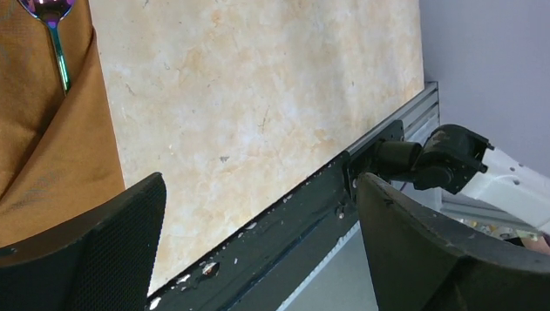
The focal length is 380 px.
Along the optical axis, the spot at x=60, y=104 is offset behind the spot at x=94, y=283 by 15.5 cm.
Along the optical axis, the spot at x=205, y=301 is offset behind the spot at x=402, y=279 by 26.1 cm.
Along the optical axis, the spot at x=177, y=11 is offset behind the spot at x=394, y=207 by 19.7 cm.
The spot at x=102, y=212 sits 10.0 cm from the camera.
The direct distance between the spot at x=94, y=283 and the spot at x=402, y=279 works out to 7.7 cm.
The straight-line distance between the spot at x=102, y=212 and the spot at x=177, y=11 is 25.0 cm.
